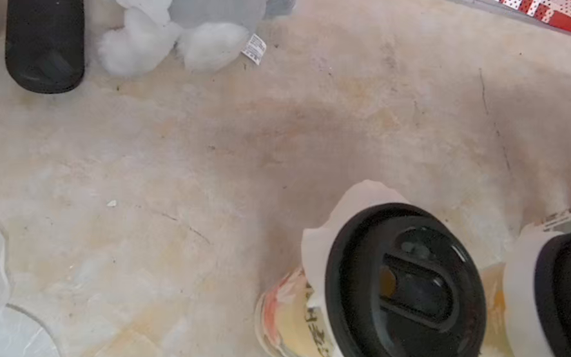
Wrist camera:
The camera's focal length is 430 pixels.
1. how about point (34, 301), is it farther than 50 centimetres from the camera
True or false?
False.
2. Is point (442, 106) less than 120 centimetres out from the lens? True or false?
True.
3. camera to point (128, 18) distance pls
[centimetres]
Roughly 34.6 centimetres.
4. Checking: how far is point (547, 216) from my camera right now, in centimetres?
Roughly 53.2 centimetres.
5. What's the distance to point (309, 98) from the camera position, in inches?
Roughly 18.2 inches.
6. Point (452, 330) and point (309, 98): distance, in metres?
Roughly 0.292 metres.
